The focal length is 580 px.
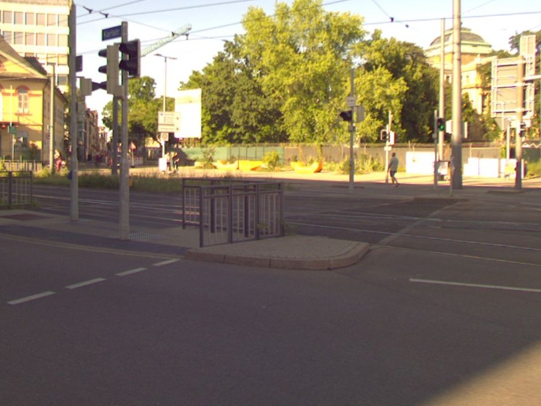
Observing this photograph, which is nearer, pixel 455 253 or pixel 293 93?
pixel 455 253

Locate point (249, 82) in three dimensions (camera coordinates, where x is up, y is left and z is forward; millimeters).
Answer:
(15427, 2774, 76737)

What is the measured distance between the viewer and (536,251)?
30.8ft

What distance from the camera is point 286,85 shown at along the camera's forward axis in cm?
7231

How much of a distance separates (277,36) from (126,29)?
63205 mm

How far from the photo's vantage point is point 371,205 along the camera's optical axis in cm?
1654

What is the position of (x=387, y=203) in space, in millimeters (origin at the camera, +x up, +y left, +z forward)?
(16, -3310, 17525)

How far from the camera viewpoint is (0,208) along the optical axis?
13267 mm

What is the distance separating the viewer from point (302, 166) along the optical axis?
5401 cm

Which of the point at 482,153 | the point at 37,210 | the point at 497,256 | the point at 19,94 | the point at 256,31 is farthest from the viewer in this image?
the point at 256,31

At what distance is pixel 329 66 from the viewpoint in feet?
240

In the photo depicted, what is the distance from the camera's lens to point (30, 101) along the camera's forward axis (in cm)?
5523

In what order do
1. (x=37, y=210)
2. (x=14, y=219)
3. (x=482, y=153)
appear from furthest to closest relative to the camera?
(x=482, y=153), (x=37, y=210), (x=14, y=219)

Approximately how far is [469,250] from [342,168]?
138ft

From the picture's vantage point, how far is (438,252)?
8.98 meters

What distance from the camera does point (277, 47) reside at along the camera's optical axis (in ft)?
232

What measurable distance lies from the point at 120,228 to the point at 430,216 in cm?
768

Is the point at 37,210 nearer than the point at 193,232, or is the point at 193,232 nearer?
the point at 193,232

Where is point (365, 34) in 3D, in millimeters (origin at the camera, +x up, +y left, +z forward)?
(21165, -12093, 76261)

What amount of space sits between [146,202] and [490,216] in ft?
28.5

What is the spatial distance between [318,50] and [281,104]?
8.30 m

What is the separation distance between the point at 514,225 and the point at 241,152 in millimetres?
55248

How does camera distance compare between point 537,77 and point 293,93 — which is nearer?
point 537,77
